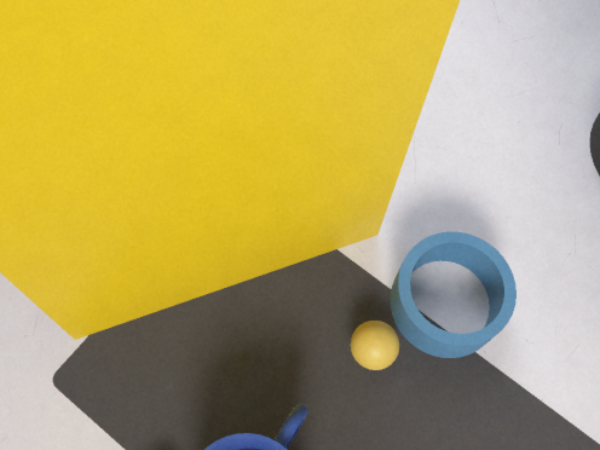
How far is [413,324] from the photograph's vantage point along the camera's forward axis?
607mm

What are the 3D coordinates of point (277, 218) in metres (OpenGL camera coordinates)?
(-0.016, 0.005, -0.552)

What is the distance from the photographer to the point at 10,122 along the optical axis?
0.328 metres

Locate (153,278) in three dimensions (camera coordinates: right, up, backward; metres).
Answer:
(-0.111, -0.040, -0.573)

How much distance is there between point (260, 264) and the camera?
63.5cm

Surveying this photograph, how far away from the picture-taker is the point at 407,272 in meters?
0.618

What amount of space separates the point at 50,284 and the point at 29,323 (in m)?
0.152

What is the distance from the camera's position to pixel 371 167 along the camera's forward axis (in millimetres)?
528

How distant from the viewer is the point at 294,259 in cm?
65.7

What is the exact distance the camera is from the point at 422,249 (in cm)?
62.5

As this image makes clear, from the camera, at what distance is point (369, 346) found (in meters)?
0.605

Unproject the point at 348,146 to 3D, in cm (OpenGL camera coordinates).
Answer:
(3.1, 5.0, -48.2)

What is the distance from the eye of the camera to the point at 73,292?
1.766ft
